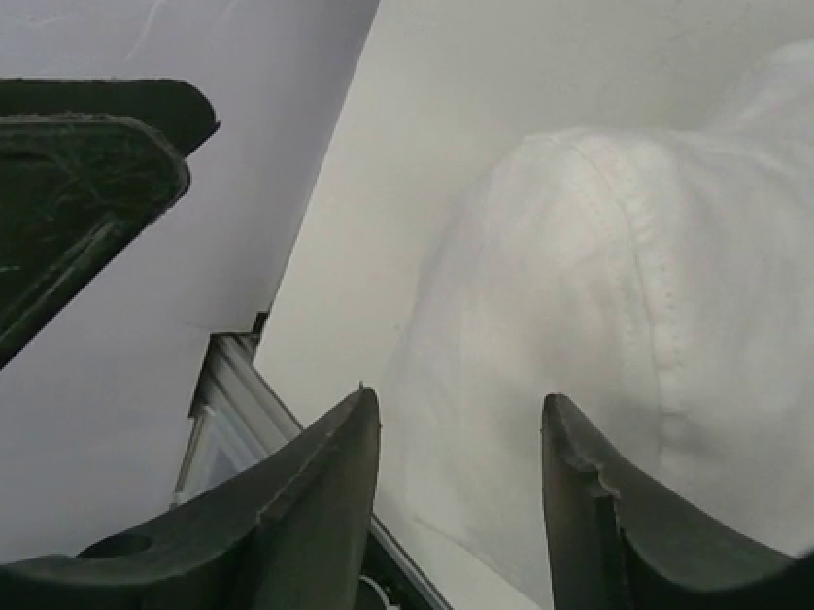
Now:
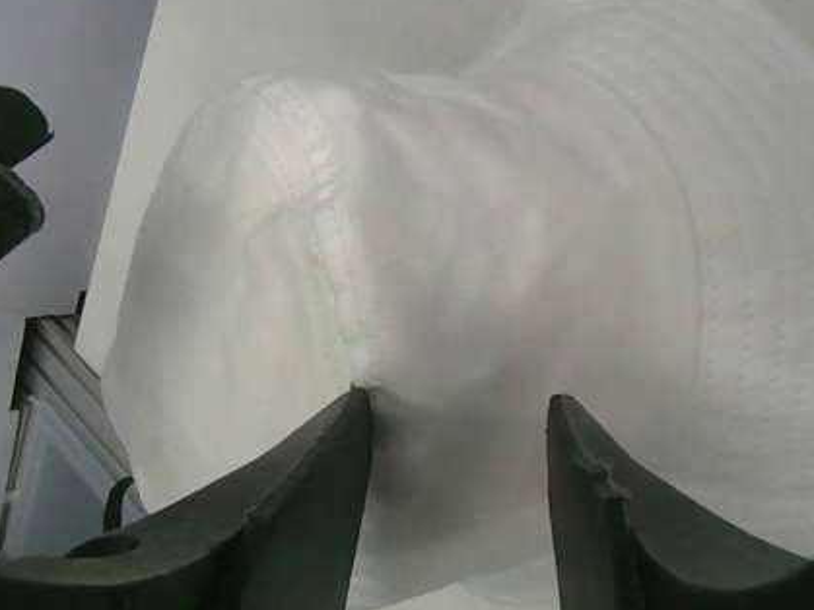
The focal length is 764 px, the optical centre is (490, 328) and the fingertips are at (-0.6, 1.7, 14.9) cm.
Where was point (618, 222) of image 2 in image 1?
out of view
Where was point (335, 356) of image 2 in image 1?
[644, 380]
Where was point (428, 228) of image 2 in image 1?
[739, 271]
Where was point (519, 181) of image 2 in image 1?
out of view
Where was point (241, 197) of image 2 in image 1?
[558, 236]
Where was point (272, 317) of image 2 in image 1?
[587, 342]
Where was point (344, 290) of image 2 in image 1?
[663, 322]
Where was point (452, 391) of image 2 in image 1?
[751, 420]
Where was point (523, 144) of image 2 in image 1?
[811, 200]
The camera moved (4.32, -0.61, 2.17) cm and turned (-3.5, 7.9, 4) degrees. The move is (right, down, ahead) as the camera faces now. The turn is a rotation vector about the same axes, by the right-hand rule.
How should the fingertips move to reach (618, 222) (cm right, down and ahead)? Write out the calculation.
Match in image 1: out of view, so can't triangulate
Estimated depth ≈ 16.6 cm
Right of the camera = (x − centre x) × depth / focal length = (618 − 490) × 16.6 / 764 = 2.8 cm
Down from the camera = (y − centre y) × depth / focal length = (222 − 328) × 16.6 / 764 = -2.3 cm
From the fingertips = (right, down, depth) − fingertips = (2.8, -2.3, 16.6) − (-0.6, 1.7, 14.9) = (3.4, -4.0, 1.7) cm
Is that point where the fingertips would close? no
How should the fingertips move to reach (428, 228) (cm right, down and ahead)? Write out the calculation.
Match in image 1: (739, 271)
Lens distortion: small
With the camera's turn undone = (739, 271) rotated by (3.5, -7.9, -4) degrees = (622, 213)
Shift in x = 622 − 428 = 194 px
Pixels from centre = 622 − 490 = 132 px
Depth = (focal length × move right − pixels from centre × move ahead) / shift = (764 × 4.32 − 132 × 2.17) / 194 = (3300.48 − 286.44) / 194 = 3014.04 / 194 = 15.5 cm
Right of the camera = (x − centre x) × depth / focal length = (428 − 490) × 15.5 / 764 = -1.3 cm
Down from the camera = (y − centre y) × depth / focal length = (228 − 328) × 15.5 / 764 = -2.0 cm
From the fingertips = (right, down, depth) − fingertips = (-1.3, -2.0, 15.5) − (-0.6, 1.7, 14.9) = (-0.7, -3.7, 0.6) cm
Is that point where the fingertips would close? no
